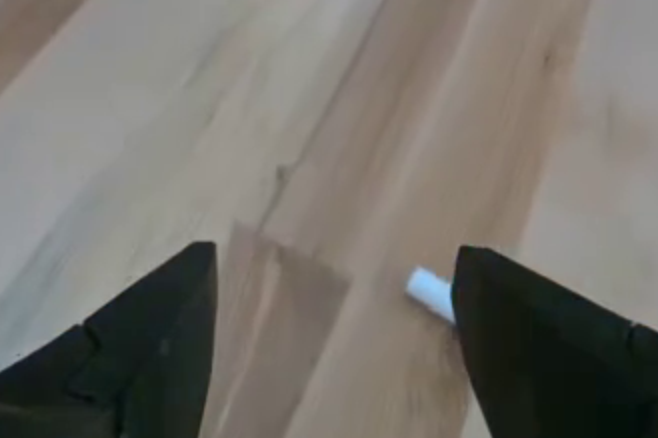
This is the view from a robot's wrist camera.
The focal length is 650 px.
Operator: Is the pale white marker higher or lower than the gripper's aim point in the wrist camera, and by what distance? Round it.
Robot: Move 4 cm down.
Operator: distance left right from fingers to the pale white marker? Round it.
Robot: It comes to 3 cm right.
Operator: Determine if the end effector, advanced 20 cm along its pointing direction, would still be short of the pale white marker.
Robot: no
